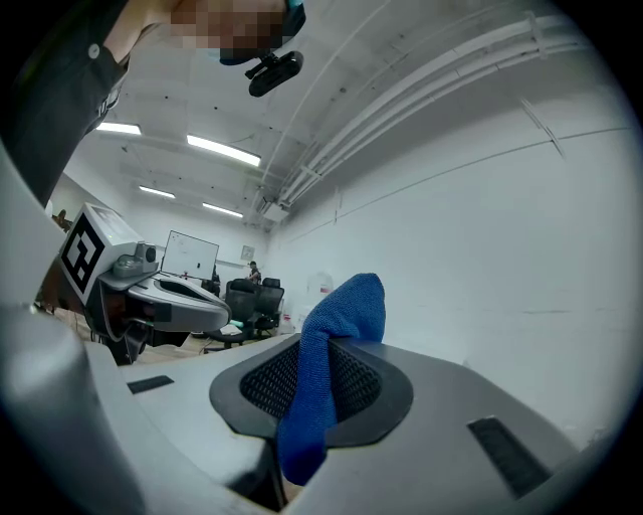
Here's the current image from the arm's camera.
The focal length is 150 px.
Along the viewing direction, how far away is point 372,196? 1.763 metres
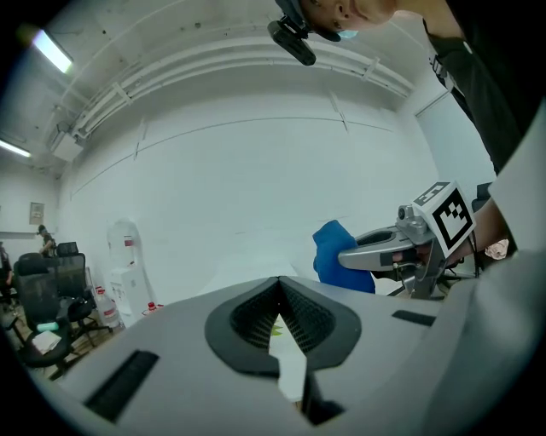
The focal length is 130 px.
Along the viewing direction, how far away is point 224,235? 1.059 metres
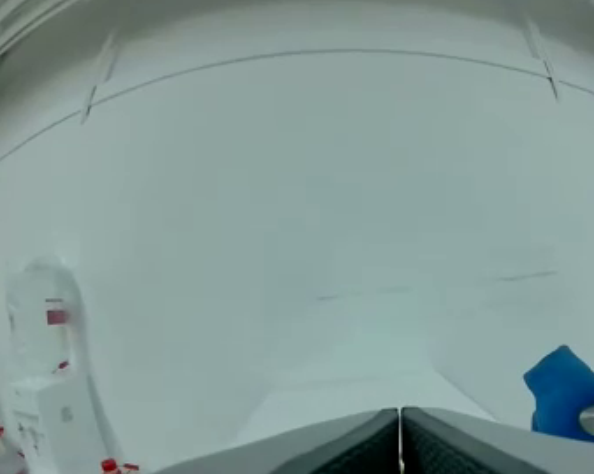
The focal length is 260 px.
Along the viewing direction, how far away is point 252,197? 1.090 metres
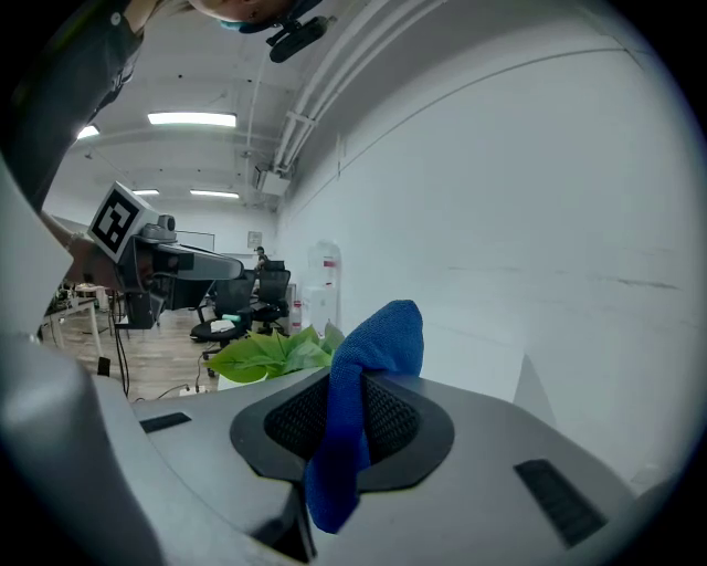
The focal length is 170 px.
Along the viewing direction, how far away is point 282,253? 4.410 metres
